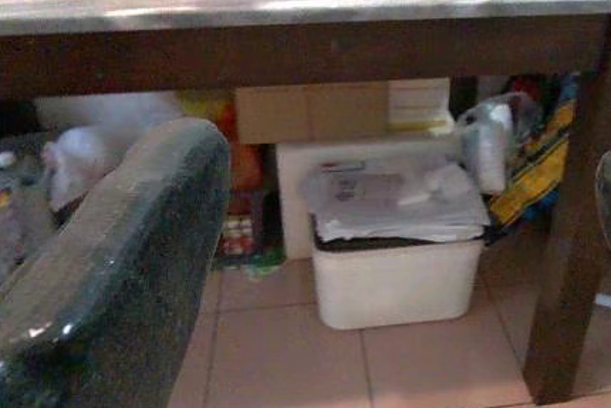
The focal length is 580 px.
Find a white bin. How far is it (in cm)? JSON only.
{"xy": [391, 250], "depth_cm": 96.5}
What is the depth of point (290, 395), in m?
0.947
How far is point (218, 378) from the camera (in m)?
0.970
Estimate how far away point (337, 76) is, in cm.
59.8
